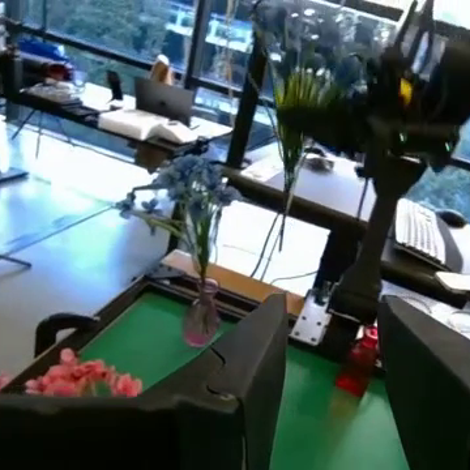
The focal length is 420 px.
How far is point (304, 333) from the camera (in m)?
0.760
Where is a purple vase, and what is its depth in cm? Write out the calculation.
Location: (203, 320)
Edges: (193, 346), (215, 280)
Size in pixels = √((215 - 193)² + (346 - 280)²) = 70 px
True size ≈ 11.4 cm
Depth = focal length · true size / size in pixels = 420 · 11.4 / 70 = 68.4 cm
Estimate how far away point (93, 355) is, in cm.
60.5
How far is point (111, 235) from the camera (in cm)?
257.6
